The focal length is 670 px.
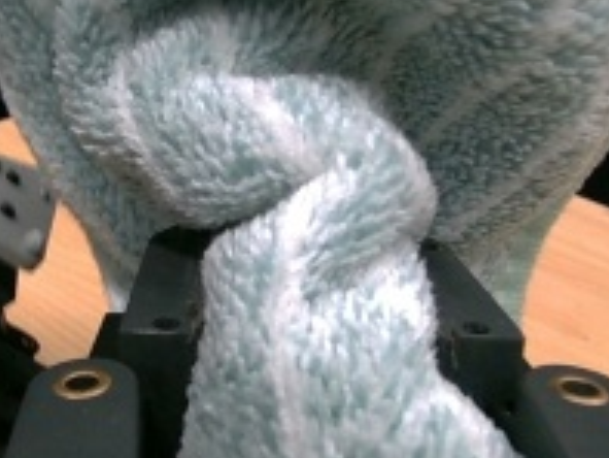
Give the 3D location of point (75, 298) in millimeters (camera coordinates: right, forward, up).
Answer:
(-122, 346, -37)

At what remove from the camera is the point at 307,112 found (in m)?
0.08

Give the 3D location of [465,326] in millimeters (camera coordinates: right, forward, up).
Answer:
(19, 83, -12)

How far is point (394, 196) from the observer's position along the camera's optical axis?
0.255 feet

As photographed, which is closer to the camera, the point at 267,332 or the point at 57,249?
the point at 267,332

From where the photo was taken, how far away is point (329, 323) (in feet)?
0.23

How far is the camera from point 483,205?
0.10m

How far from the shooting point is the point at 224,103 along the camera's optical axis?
0.08 meters

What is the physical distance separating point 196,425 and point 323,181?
0.100ft

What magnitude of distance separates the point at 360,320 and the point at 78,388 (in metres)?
0.03

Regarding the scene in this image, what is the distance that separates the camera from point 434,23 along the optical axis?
7.9 cm

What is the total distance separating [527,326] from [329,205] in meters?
0.34

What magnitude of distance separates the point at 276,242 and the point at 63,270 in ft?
1.05

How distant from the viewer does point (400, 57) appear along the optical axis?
8.3 centimetres

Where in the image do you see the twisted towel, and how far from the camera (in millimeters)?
(326, 273), 74 millimeters

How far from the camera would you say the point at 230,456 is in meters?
0.07

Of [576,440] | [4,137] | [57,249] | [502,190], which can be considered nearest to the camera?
[576,440]

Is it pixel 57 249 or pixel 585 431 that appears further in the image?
pixel 57 249
